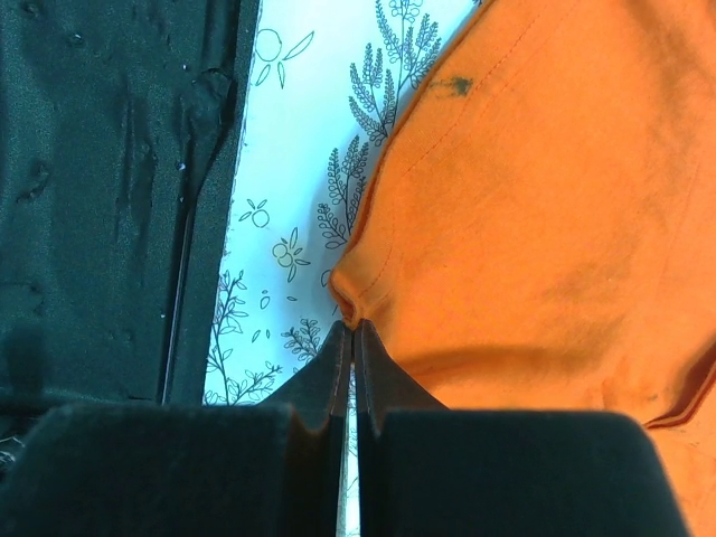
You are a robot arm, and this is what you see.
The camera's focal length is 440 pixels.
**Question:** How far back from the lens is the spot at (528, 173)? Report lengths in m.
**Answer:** Its depth is about 0.149 meters.

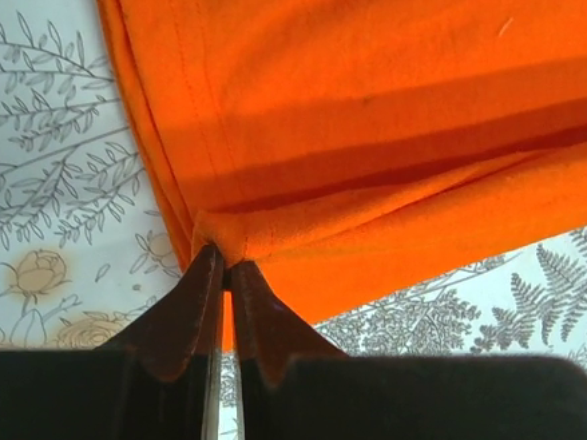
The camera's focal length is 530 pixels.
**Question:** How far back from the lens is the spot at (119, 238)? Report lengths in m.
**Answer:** Its depth is about 0.182 meters.

